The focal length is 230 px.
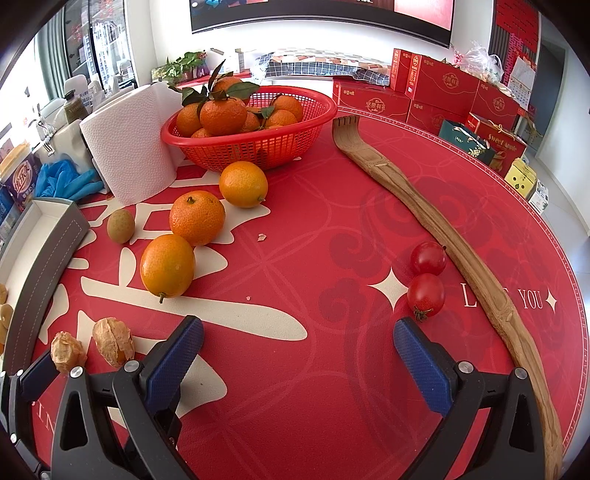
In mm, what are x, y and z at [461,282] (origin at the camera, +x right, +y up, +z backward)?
(115, -21, -129)

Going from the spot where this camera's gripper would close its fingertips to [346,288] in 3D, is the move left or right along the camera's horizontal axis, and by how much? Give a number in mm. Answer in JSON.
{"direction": "right", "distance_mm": 27}

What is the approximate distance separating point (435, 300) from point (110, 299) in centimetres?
20.7

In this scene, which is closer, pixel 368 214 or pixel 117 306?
pixel 117 306

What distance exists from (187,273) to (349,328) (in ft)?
0.302

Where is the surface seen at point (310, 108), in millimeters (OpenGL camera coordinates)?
(15, 163, -222)

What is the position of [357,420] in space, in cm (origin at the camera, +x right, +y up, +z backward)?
(2.9, -8.1, -8.5)

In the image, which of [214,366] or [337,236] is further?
[337,236]

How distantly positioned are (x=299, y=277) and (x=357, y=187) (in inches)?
3.92

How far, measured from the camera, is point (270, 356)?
0.106 m

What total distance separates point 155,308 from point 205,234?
5.7 centimetres

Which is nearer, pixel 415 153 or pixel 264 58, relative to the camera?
pixel 415 153

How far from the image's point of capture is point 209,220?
0.428ft

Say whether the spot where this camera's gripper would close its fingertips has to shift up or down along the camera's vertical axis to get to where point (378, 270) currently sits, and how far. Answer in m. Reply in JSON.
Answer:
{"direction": "up", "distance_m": 0.025}

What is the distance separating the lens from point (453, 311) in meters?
0.117

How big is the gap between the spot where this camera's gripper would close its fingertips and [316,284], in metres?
0.021

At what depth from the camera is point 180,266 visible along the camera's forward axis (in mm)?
109

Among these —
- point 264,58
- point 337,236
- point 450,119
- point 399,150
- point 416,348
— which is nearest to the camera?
point 416,348

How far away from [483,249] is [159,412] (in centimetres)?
23.9

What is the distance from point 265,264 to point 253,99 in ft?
0.760

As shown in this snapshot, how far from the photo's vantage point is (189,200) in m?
0.128

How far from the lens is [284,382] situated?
3.87 inches

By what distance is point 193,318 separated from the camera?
0.332ft

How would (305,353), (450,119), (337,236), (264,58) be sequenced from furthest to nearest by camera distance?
(264,58), (450,119), (337,236), (305,353)

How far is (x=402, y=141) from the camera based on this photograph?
24.8 centimetres

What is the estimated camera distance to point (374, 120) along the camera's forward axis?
286 millimetres

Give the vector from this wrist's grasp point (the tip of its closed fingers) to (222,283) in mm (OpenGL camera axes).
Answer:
(-46, 18, -1)
